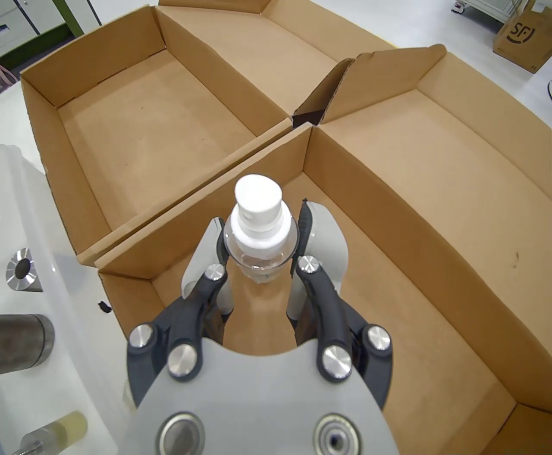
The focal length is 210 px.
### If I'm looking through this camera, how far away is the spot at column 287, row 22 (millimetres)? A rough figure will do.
350mm

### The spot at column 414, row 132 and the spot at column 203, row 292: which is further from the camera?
the spot at column 414, row 132

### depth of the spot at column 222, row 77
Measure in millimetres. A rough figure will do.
242mm

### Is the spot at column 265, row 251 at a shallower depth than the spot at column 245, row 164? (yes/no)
yes

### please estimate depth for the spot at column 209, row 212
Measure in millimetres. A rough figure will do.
181mm

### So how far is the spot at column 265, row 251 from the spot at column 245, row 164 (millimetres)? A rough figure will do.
99mm

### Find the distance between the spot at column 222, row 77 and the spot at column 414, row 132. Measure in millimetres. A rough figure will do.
224mm

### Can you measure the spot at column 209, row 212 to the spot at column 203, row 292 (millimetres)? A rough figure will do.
111mm

